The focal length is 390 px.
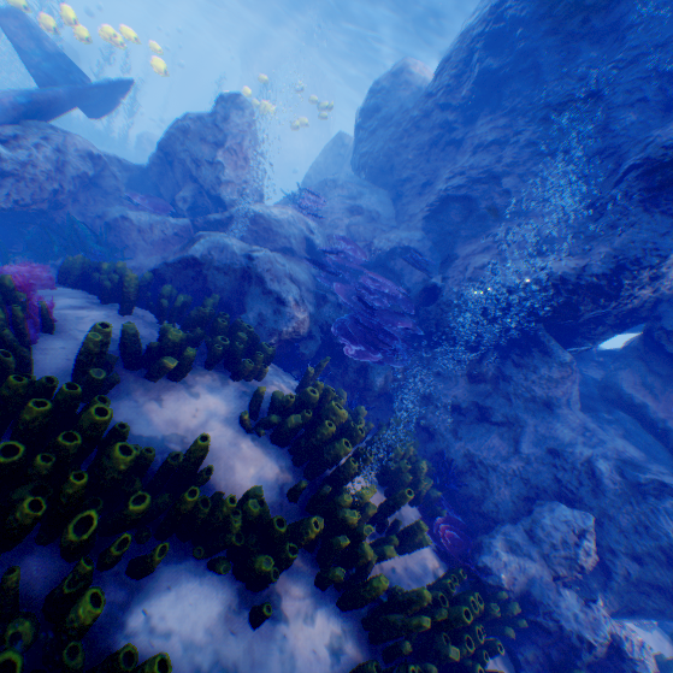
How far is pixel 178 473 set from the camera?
126 inches

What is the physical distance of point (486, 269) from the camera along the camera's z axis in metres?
6.62

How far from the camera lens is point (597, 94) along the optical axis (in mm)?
7029

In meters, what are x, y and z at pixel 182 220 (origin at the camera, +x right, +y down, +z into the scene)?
(-3.66, -2.73, 9.25)

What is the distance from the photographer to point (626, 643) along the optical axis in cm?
439

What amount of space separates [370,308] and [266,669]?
5.39m

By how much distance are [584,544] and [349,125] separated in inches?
2686

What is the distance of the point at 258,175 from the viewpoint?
10.8 metres

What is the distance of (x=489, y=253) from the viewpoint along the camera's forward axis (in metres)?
7.01

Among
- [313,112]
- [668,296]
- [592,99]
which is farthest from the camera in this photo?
[313,112]

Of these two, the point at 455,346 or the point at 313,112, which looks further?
the point at 313,112

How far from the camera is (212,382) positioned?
4.76 meters

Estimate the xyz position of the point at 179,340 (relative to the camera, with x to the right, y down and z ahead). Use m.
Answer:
(-1.77, 0.05, 4.34)

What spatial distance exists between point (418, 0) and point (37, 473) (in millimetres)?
22933

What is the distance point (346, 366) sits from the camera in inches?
287

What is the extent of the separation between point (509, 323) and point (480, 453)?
2.33 m

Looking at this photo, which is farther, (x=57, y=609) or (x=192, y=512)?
(x=192, y=512)

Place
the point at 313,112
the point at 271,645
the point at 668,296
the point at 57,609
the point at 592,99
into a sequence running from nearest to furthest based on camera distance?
the point at 57,609, the point at 271,645, the point at 668,296, the point at 592,99, the point at 313,112

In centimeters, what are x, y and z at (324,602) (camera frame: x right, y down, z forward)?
(-11, 240, 339)

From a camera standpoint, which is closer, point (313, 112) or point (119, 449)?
point (119, 449)

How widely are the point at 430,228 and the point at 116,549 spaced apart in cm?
867

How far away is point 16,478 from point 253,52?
43770mm

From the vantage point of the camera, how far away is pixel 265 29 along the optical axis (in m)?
34.8
